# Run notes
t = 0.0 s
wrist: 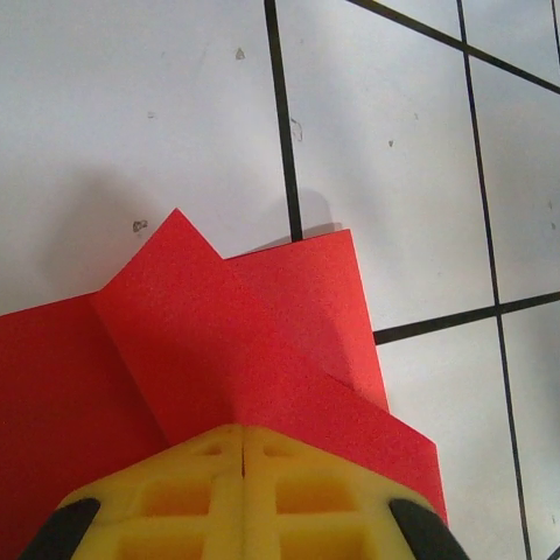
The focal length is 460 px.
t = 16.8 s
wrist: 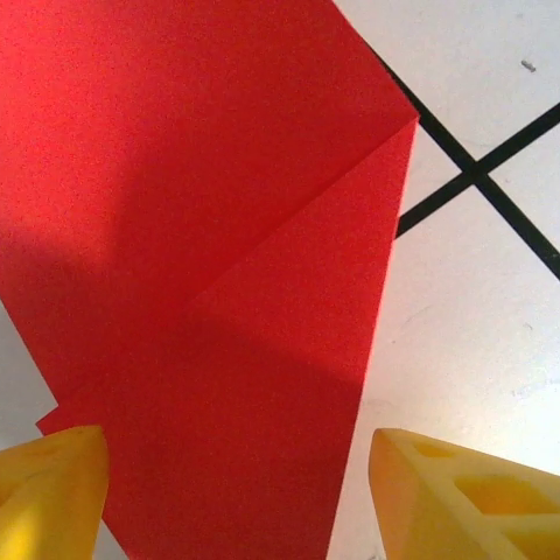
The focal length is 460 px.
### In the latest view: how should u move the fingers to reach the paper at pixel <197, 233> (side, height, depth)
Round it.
left by 1 cm, up by 3 cm and forward by 3 cm

